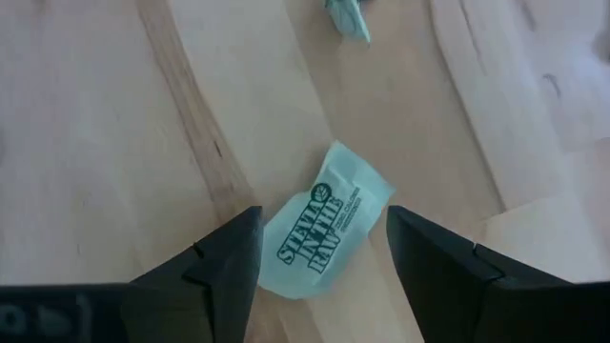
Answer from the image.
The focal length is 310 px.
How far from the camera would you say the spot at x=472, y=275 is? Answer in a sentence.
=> The camera is 6.3 cm from the spot at x=472, y=275.
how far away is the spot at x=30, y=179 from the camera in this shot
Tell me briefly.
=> About 12.0 cm from the camera.
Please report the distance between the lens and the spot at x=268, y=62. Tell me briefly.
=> Approximately 12.3 cm.
